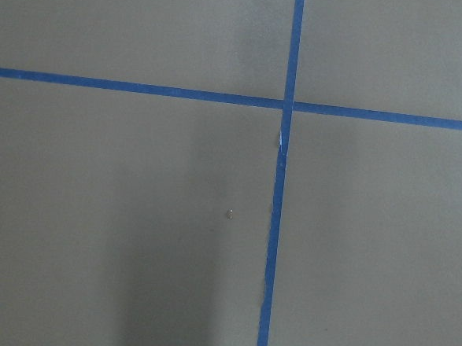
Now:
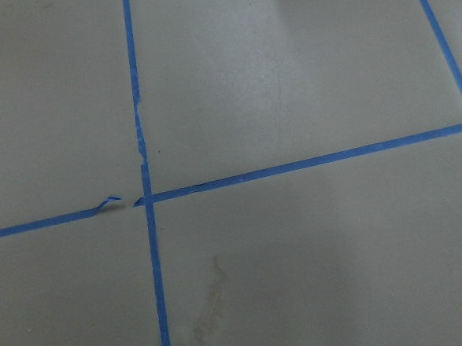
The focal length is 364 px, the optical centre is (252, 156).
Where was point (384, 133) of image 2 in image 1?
[188, 80]
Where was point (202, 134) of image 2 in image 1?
[2, 13]
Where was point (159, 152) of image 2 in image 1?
out of view
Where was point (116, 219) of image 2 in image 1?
out of view
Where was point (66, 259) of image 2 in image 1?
out of view
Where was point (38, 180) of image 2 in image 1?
out of view
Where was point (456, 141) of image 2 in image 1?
[256, 114]
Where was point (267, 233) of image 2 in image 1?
[21, 139]
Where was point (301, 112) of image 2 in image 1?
[114, 26]
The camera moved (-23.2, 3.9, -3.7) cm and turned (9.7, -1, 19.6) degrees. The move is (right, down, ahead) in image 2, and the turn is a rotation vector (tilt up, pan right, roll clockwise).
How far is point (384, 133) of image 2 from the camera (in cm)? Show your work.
Match in image 1: (188, 80)
Lens distortion: small
With the camera's turn undone = (188, 80) rotated by (-9.7, 1, -19.6) degrees = (184, 166)
Disparity in x = 184 - 384 = -200 px
Pixels from centre = 184 - 252 = -68 px
Depth = (focal length * move right - pixels from centre * move ahead) / disparity = (364 * (-23.2) - (-68) * (-3.7)) / (-200) = (-8444.8 - 251.6) / (-200) = -8696.4 / (-200) = 43.5 cm
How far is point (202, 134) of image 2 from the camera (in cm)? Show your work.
Match in image 1: (2, 13)
Lens distortion: small
With the camera's turn undone = (2, 13) rotated by (-9.7, 1, -19.6) degrees = (-3, 166)
Disparity in x = -3 - 202 = -205 px
Pixels from centre = -3 - 252 = -255 px
Depth = (focal length * move right - pixels from centre * move ahead) / disparity = (364 * (-23.2) - (-255) * (-3.7)) / (-205) = (-8444.8 - 943.5) / (-205) = -9388.3 / (-205) = 45.8 cm
